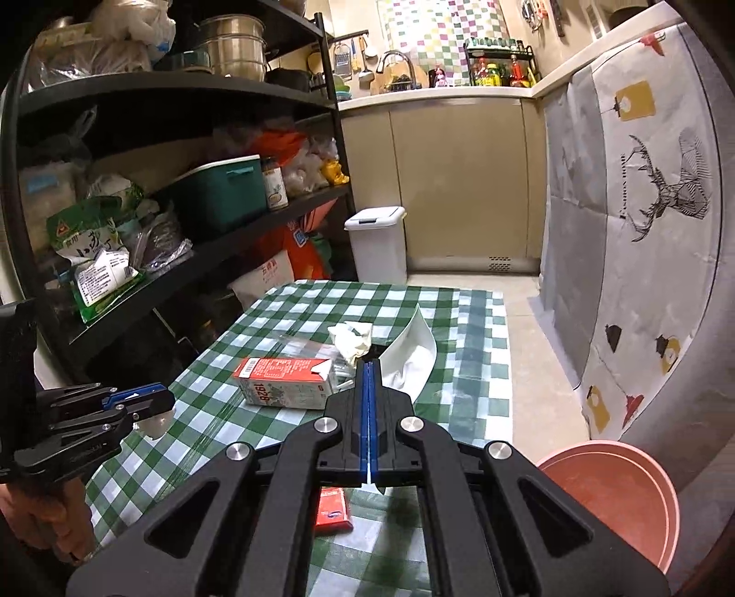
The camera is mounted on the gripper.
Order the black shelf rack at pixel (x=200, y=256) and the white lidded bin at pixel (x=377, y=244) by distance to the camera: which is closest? the black shelf rack
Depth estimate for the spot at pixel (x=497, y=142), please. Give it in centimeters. 89.0 cm
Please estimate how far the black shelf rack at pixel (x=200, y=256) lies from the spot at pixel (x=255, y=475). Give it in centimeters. 49.4 cm
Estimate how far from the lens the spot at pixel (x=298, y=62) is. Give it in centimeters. 123.3 cm
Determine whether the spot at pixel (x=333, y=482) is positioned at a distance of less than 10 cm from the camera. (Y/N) Y
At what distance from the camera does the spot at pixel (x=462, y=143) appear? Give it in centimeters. 94.1 cm
